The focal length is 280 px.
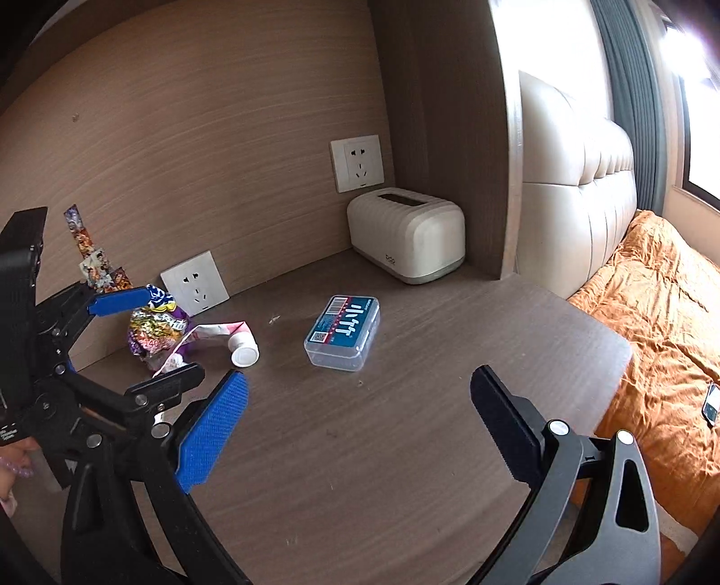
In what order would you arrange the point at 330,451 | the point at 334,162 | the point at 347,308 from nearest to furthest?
the point at 330,451, the point at 347,308, the point at 334,162

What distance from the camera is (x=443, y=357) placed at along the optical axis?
25.0cm

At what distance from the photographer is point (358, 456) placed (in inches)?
7.12

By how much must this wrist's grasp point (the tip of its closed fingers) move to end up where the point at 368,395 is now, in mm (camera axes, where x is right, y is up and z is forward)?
(7, -49, 98)

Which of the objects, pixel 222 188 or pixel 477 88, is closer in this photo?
pixel 477 88

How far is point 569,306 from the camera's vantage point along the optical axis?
27.0cm

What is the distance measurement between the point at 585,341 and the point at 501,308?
0.111m

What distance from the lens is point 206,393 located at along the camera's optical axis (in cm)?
24.7

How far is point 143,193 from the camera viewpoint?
266 mm

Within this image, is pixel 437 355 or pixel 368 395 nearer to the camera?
pixel 368 395

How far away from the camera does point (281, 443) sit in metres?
0.196

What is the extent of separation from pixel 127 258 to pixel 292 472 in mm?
353

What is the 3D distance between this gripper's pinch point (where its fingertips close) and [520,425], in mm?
79

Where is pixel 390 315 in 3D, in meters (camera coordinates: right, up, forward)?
(0.036, -0.022, 0.312)

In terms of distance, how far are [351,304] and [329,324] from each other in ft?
0.114

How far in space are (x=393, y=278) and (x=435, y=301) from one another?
0.076 meters

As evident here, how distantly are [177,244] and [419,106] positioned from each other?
0.392 m

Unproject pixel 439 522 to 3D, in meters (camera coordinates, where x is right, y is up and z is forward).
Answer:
(0.053, -0.147, 0.129)

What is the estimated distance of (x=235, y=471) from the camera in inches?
6.84

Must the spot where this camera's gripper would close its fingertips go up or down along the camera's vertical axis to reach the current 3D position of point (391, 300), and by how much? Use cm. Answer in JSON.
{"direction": "up", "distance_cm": 3.1}

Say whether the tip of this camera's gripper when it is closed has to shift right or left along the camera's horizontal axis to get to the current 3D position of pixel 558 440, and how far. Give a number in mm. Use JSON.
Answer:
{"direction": "right", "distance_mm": 56}

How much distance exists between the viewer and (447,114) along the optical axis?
0.287 m

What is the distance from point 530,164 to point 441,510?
21.36 inches

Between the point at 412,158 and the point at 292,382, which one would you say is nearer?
the point at 292,382

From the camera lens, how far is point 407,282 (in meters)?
0.350

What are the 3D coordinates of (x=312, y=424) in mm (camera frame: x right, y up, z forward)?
(-38, -106, 210)

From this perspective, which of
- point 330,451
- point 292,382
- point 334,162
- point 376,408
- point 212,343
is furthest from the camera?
point 334,162
